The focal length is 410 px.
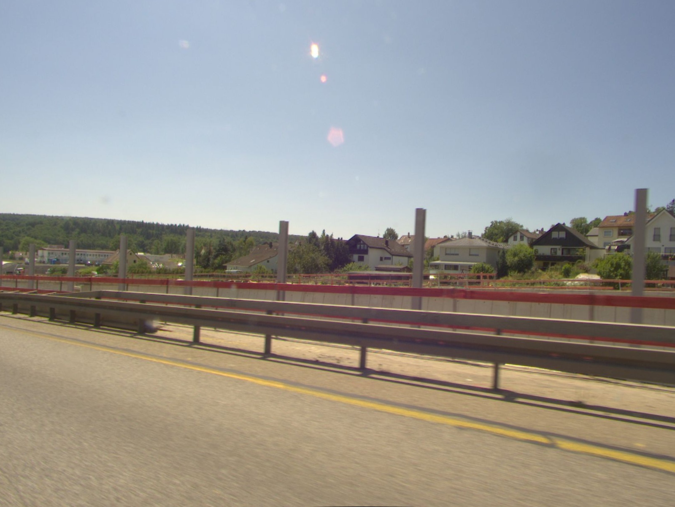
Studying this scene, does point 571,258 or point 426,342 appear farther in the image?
point 571,258

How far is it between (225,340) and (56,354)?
2.82 m

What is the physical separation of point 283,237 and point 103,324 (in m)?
5.66

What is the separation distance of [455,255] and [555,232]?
18247 millimetres

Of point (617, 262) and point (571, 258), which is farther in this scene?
point (571, 258)

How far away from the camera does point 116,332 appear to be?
9.70 metres

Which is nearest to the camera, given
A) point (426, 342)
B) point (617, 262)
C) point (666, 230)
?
point (426, 342)

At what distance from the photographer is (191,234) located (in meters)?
17.0

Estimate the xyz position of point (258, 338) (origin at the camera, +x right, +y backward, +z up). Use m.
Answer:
(-1.66, -8.88, -1.74)

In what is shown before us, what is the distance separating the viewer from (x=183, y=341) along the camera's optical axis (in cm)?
847

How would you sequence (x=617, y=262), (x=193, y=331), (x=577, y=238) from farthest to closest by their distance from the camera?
1. (x=577, y=238)
2. (x=617, y=262)
3. (x=193, y=331)

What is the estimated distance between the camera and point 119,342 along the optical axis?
328 inches

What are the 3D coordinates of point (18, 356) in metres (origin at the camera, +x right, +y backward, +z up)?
(-5.17, -7.03, -1.61)

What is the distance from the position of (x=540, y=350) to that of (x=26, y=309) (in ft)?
92.4

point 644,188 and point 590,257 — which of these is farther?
point 590,257

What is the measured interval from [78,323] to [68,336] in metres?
2.33

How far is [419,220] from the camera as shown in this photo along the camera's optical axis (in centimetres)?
1106

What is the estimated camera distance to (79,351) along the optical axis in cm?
753

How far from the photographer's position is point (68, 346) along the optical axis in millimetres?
8062

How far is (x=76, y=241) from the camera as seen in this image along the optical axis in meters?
22.9

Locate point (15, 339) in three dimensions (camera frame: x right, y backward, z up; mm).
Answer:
(-6523, -8806, -1677)

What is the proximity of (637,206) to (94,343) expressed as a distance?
36.4 feet

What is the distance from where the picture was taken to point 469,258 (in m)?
76.0
